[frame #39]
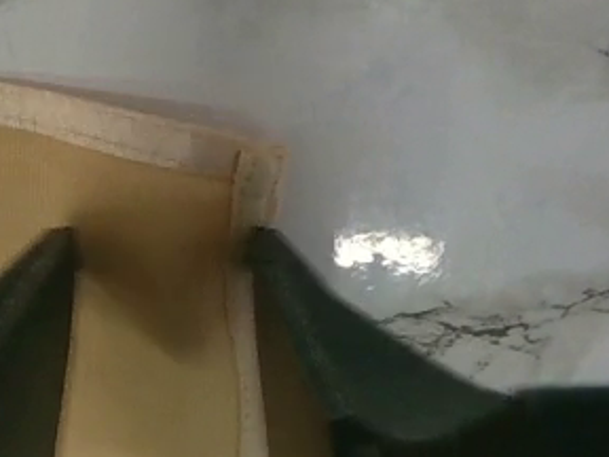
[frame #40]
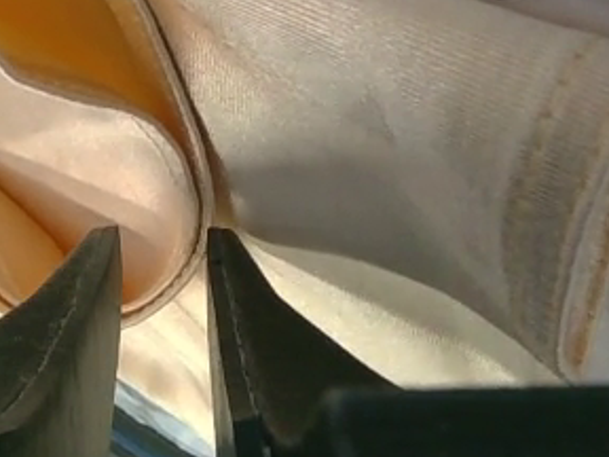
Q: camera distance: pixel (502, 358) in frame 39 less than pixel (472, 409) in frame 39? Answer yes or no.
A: No
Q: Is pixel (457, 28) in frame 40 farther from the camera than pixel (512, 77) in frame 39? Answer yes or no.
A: No
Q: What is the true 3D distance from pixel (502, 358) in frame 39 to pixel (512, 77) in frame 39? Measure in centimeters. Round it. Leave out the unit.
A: 6
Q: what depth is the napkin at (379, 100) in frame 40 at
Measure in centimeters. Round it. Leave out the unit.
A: 9
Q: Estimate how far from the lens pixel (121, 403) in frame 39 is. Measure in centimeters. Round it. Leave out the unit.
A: 17
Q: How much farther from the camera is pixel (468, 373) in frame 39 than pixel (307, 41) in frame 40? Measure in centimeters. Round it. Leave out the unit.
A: 8
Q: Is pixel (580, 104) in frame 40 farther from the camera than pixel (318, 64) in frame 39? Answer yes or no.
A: No
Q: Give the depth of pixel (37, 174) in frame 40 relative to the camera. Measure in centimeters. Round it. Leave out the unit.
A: 19
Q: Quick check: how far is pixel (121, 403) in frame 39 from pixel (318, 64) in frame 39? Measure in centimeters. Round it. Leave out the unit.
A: 8
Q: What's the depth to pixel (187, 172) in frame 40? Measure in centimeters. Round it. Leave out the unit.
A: 14
